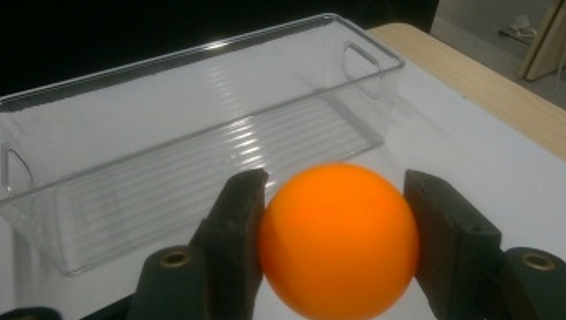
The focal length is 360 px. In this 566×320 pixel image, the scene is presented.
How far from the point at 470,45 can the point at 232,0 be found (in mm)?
1303

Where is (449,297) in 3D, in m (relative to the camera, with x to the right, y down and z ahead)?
(0.033, 0.028, 0.069)

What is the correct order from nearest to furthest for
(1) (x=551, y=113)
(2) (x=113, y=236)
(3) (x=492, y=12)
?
(2) (x=113, y=236) < (1) (x=551, y=113) < (3) (x=492, y=12)

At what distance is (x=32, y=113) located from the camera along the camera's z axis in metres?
0.25

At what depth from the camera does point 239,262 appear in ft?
0.23

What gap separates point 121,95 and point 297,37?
0.477ft

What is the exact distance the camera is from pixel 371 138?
0.29 metres

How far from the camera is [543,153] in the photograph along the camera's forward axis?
284 millimetres

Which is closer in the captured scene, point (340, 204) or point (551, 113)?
point (340, 204)

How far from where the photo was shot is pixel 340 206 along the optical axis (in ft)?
0.24

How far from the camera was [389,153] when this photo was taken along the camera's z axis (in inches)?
11.38

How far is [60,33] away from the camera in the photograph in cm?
89.5

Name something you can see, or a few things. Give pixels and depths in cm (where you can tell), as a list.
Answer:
- orange ball (338, 242): 7.1 cm
- clear bin (182, 130)

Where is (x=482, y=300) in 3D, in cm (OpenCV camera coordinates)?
(3.9, 2.8, 6.8)

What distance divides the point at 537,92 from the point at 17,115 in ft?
5.81

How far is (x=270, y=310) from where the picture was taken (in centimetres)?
20.4

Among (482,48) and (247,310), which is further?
(482,48)

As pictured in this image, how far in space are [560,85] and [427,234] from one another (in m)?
1.86
